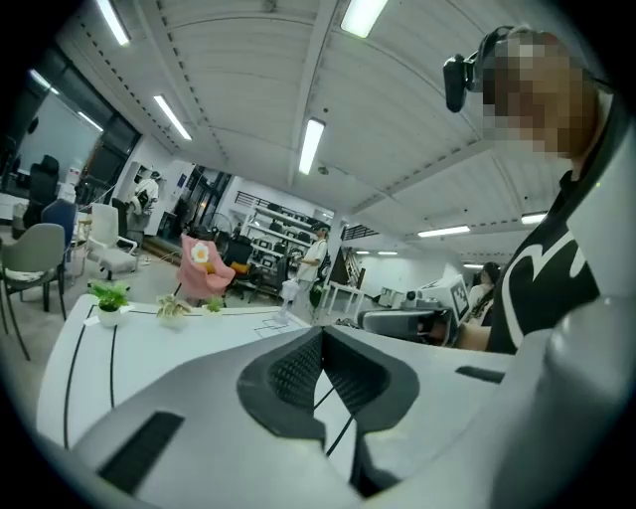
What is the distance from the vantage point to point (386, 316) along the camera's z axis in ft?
0.530

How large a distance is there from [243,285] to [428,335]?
11.923 feet

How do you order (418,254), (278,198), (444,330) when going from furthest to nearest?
1. (278,198)
2. (418,254)
3. (444,330)

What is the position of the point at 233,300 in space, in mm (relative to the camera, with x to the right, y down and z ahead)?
(-1532, 848, 2383)

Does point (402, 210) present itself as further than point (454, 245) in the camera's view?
No

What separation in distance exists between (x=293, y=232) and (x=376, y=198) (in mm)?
2143

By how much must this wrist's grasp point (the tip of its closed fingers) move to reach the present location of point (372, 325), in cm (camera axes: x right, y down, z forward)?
(5.5, 3.4, 5.5)

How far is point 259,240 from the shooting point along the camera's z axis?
3.443 m

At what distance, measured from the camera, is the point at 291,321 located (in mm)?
656

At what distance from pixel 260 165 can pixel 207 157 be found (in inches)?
70.21

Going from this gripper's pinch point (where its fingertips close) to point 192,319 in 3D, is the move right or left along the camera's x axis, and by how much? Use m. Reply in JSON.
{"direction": "left", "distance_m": 0.402}

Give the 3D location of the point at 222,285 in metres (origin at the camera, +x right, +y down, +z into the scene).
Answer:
(-1.306, 0.442, 1.787)

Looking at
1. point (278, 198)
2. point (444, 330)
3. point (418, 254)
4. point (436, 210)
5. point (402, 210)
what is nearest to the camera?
point (444, 330)

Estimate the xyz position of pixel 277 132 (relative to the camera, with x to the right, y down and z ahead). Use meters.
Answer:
(-0.717, -2.063, 2.123)

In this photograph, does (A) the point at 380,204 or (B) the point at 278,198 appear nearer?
(A) the point at 380,204

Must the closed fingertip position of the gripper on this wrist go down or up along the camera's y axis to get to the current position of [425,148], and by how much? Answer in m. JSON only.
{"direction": "up", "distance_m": 1.470}

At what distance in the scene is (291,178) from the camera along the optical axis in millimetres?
3301

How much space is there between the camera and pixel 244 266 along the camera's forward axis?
9.082 ft

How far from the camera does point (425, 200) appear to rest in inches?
101.46

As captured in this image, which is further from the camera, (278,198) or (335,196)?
(278,198)

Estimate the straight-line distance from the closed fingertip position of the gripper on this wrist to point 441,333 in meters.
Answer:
0.180

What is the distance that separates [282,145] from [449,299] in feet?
10.496

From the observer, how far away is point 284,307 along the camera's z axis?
634mm

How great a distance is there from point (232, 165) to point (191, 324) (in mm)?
4650

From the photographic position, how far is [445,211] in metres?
2.597

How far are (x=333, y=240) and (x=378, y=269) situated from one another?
2.808 meters

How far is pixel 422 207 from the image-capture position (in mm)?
2856
